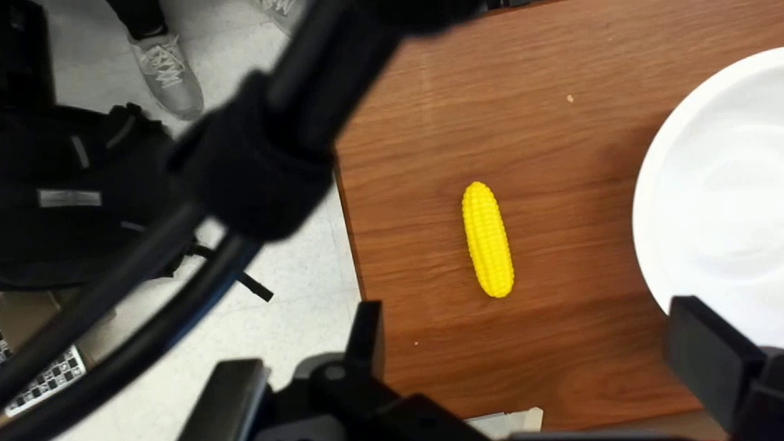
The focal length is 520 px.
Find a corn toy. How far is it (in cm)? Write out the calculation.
Pixel: (489, 240)
Opposite edges: (473, 182), (500, 297)
Apparent size = sqrt((500 - 473)^2 + (297 - 182)^2) = 118 px
Real size ≈ 9.3 cm
Depth = focal length * real size / apparent size = 520 * 9.3 / 118 = 41.0 cm
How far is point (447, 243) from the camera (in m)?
0.43
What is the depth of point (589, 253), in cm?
42.8
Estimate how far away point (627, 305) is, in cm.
43.3
